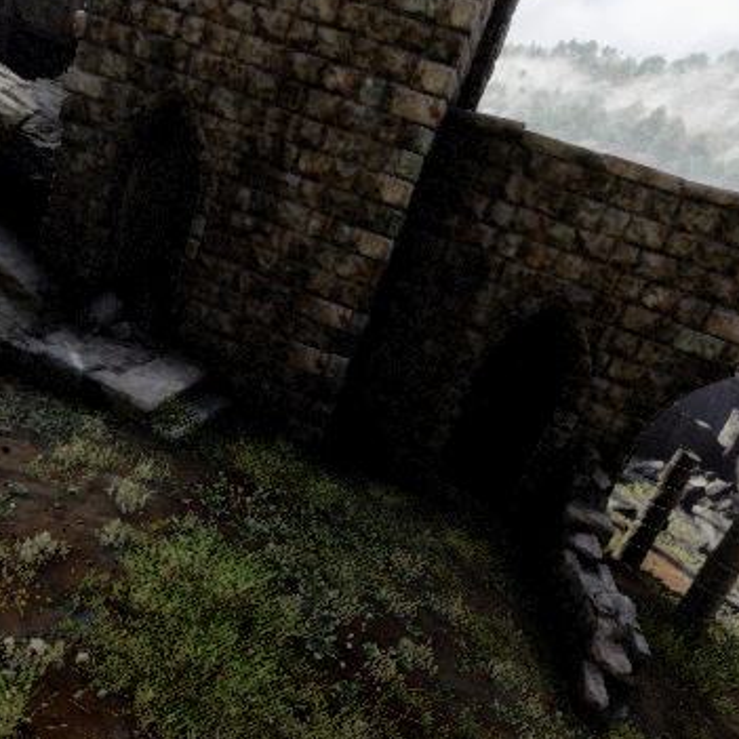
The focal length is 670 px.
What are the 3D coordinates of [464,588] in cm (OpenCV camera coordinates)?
(129, 312, 959)

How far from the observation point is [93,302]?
38.4 ft

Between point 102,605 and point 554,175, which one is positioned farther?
point 554,175

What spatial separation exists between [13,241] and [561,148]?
365 inches

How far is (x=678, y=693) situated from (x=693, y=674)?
0.77 m

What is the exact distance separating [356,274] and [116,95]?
4.94m

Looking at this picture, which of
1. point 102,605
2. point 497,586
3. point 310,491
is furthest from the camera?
point 497,586

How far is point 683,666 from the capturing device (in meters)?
11.7

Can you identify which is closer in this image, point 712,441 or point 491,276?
point 491,276

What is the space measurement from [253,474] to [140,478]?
1899 mm

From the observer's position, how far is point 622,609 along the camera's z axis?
9087 millimetres

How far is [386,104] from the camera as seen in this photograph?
1029 cm

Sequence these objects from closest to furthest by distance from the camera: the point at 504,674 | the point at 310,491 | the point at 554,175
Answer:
the point at 504,674 < the point at 310,491 < the point at 554,175

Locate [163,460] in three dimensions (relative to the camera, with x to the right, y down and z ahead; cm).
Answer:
(-280, 123, 871)

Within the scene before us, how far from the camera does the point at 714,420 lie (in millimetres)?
33762

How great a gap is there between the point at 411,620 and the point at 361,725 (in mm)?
2343

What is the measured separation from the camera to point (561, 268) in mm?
11452

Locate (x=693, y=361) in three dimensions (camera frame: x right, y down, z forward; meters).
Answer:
(5.02, -0.08, 11.42)

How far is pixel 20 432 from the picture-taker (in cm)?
780

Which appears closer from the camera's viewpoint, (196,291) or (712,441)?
(196,291)

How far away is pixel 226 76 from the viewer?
416 inches

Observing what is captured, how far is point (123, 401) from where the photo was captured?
9.39 m

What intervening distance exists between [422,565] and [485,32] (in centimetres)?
858
